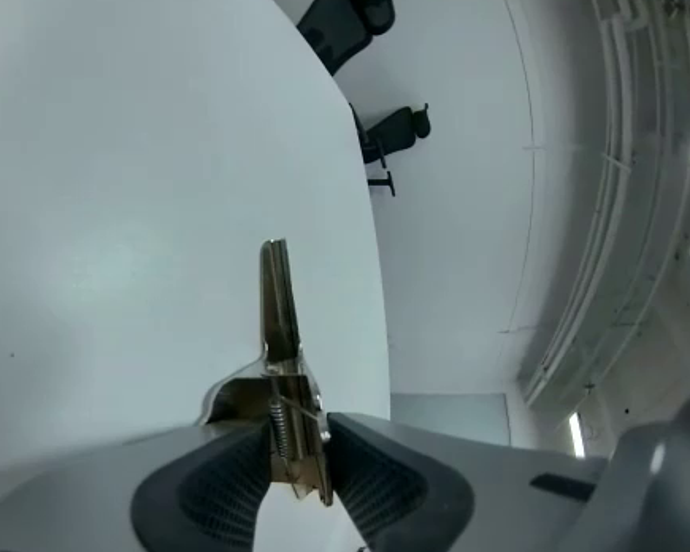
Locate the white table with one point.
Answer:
(30, 216)

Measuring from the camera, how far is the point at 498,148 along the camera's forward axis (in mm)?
1971

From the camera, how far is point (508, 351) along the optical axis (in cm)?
342.3

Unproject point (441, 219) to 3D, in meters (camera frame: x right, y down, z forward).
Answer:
(1.010, -0.588, 2.480)

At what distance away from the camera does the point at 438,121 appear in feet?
6.375

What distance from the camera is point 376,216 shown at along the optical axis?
2.595 meters

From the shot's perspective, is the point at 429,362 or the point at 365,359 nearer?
the point at 365,359

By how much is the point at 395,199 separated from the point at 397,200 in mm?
25

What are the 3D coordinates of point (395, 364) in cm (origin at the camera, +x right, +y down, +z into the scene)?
(91.4, 150.5, 401.9)

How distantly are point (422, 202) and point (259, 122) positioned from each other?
248.8 centimetres

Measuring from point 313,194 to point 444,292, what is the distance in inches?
120.57

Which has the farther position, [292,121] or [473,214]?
[473,214]

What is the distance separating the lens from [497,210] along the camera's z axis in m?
2.308

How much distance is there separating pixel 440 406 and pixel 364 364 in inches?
170.03

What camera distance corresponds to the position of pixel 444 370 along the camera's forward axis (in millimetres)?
3889

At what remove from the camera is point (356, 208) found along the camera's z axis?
0.392 meters

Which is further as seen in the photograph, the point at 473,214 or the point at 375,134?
the point at 473,214

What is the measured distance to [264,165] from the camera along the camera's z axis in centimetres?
16.6
